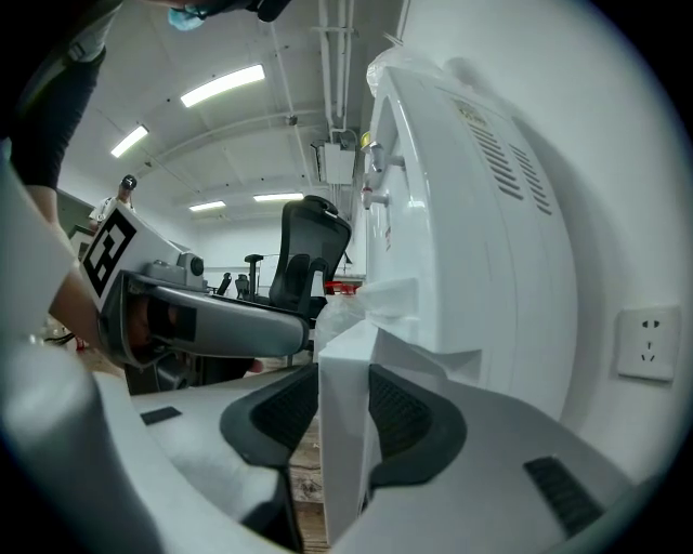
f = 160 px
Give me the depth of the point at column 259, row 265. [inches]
161.5 in

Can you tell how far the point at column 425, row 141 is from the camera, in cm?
11.6 cm

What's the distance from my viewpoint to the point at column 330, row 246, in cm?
104.6 cm

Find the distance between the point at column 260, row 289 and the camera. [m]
3.989 m

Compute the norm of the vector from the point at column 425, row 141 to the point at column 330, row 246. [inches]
37.5 in

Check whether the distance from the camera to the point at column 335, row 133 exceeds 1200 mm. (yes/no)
yes

